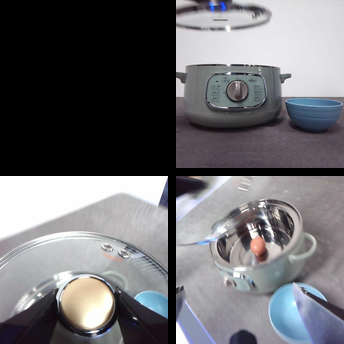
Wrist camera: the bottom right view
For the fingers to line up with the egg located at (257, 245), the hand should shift 4.5 cm to the right.
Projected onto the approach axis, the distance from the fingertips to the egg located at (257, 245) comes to 29.2 cm.
